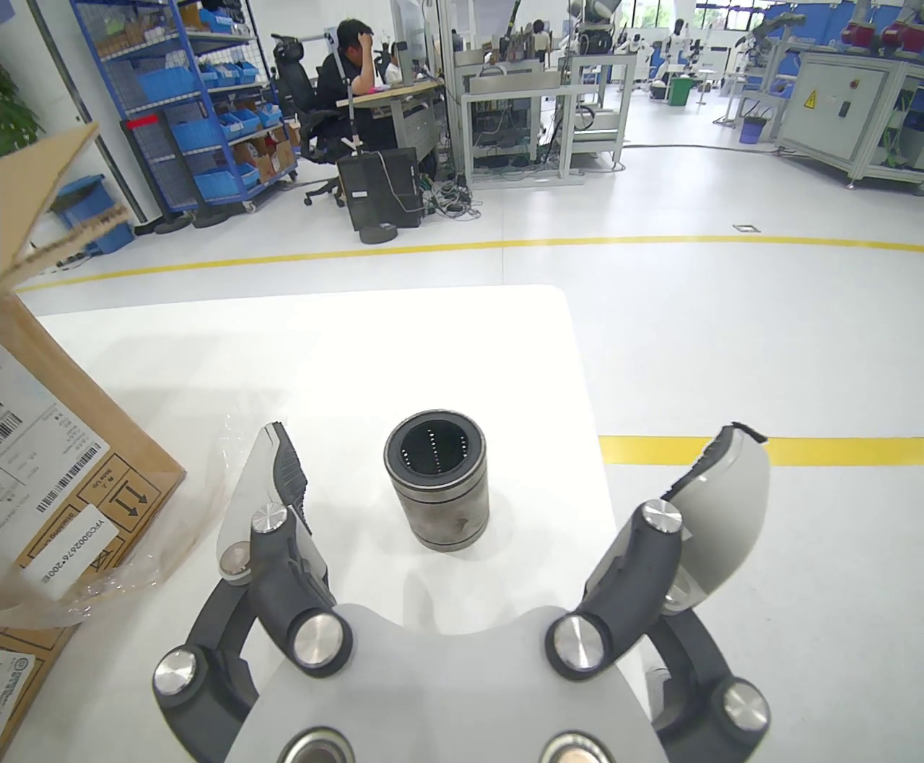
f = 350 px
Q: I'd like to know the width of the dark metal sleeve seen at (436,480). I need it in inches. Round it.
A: About 2 in, judging by the image.
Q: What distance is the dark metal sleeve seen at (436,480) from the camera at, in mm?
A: That's 165 mm.
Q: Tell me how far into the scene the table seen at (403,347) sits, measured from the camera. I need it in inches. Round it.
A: Roughly 14 in from the viewpoint.
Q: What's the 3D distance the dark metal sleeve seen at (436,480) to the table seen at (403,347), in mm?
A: I get 213 mm.
